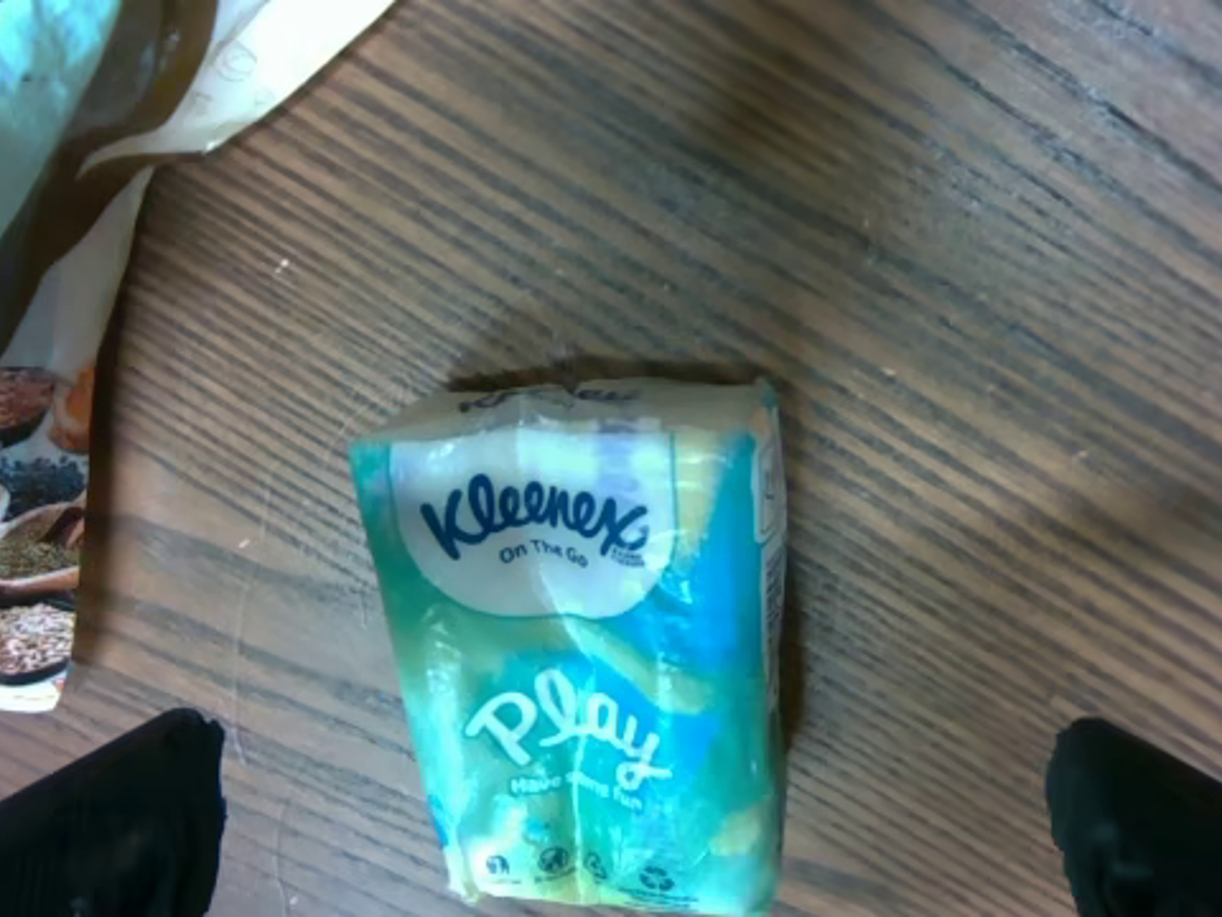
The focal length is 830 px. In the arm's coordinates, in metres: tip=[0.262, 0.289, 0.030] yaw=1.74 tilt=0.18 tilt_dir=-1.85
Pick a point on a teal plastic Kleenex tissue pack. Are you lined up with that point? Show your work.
Teal plastic Kleenex tissue pack: pixel (571, 508)
Where the gripper would land: (669, 702)
Gap right in the image: about -0.012 m
Gap up in the image: about 0.025 m
Image right, in the arm's axes = (cos(yaw), sin(yaw)) = (cos(1.74), sin(1.74)) = (-0.168, 0.986)
Image up, in the arm's axes = (-sin(yaw), cos(yaw)) = (-0.986, -0.168)
Move = gap right * image right + gap up * image up = -0.012 * (-0.168, 0.986) + 0.025 * (-0.986, -0.168) = (-0.023, -0.016) m
Target = tip + move = (0.262, 0.289) + (-0.023, -0.016) = (0.239, 0.273) m
Distance to move = sqrt((-0.023)^2 + (-0.016)^2) = 0.028 m
Lined up (within 0.02 m)? 0.028 >= 0.02, so no
